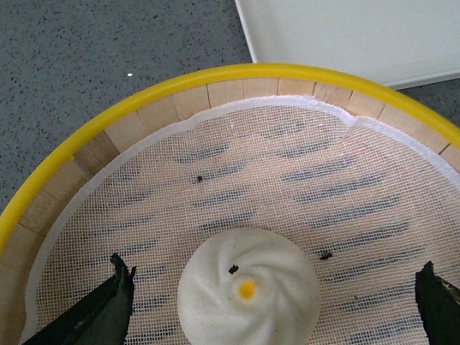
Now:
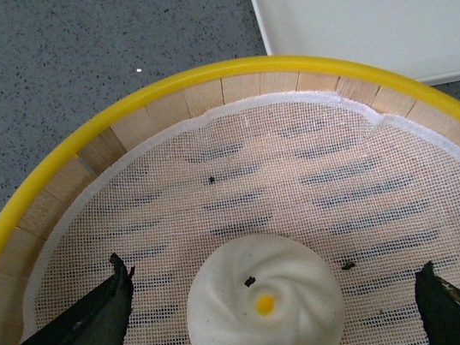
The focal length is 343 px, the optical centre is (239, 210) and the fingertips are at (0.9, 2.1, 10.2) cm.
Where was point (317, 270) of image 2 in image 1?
[295, 259]
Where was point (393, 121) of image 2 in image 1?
[366, 122]
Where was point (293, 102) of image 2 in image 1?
[274, 105]
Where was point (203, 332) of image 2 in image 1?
[192, 316]
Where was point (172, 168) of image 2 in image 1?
[163, 168]
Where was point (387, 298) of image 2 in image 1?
[361, 285]
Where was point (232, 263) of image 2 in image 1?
[218, 254]
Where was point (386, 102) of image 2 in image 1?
[359, 105]
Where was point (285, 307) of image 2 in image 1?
[265, 292]
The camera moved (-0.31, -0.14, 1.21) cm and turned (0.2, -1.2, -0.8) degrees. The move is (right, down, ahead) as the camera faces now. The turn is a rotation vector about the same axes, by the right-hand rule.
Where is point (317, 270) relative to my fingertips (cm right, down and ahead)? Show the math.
Match in image 1: (295, 259)
Lens distortion: small
Corrected for the turn = (295, 259) rotated by (-0.2, 1.2, 0.8) degrees = (302, 261)
Disparity in x = 302 − 317 = -15 px
Pixels from centre = 302 − 239 = 63 px
Depth = (focal length × move right − pixels from centre × move ahead) ÷ disparity = (343 × (-0.31) − 63 × 1.21) ÷ (-15) = (-106.33 − 76.23) ÷ (-15) = -182.56 ÷ (-15) = 12.2 cm
Right of the camera = (x − centre x) × depth ÷ focal length = (317 − 239) × 12.2 ÷ 343 = 2.8 cm
Down from the camera = (y − centre y) × depth ÷ focal length = (270 − 210) × 12.2 ÷ 343 = 2.1 cm
From the fingertips = (right, down, depth) − fingertips = (2.8, 2.1, 12.2) − (0.9, 2.1, 10.2) = (1.9, 0.0, 2.0) cm
If I closed now, would that point be between the fingertips? no
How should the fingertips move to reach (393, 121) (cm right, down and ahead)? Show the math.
Match in image 1: (366, 122)
Lens distortion: small
Corrected for the turn = (366, 122) rotated by (-0.2, 1.2, 0.8) degrees = (375, 124)
Disparity in x = 375 − 393 = -18 px
Pixels from centre = 375 − 239 = 136 px
Depth = (focal length × move right − pixels from centre × move ahead) ÷ disparity = (343 × (-0.31) − 136 × 1.21) ÷ (-18) = (-106.33 − 164.56) ÷ (-18) = -270.89 ÷ (-18) = 15.0 cm
Right of the camera = (x − centre x) × depth ÷ focal length = (393 − 239) × 15.0 ÷ 343 = 6.7 cm
Down from the camera = (y − centre y) × depth ÷ focal length = (121 − 210) × 15.0 ÷ 343 = -3.9 cm
From the fingertips = (right, down, depth) − fingertips = (6.7, -3.9, 15.0) − (0.9, 2.1, 10.2) = (5.8, -6.0, 4.8) cm
If I closed now, would that point be between the fingertips? no
